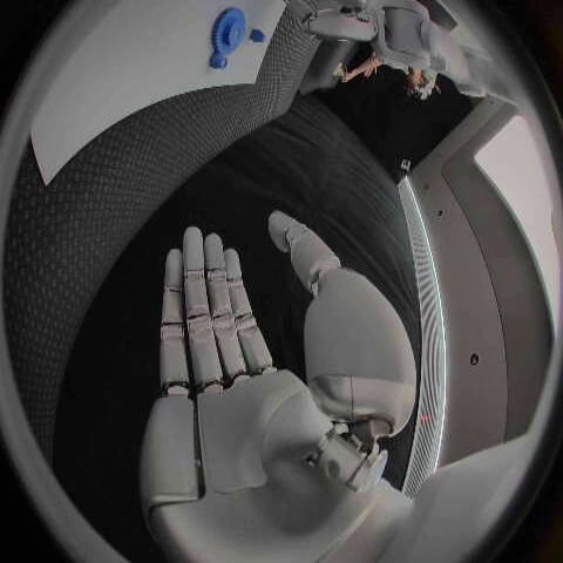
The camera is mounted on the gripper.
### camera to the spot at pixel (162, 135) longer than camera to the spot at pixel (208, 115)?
No

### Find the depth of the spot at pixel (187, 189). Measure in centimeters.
About 28 centimeters

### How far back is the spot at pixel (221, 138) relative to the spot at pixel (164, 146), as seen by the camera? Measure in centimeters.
About 13 centimeters

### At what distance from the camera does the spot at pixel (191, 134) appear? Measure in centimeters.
About 20 centimeters

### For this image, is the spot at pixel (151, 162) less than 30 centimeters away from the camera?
Yes

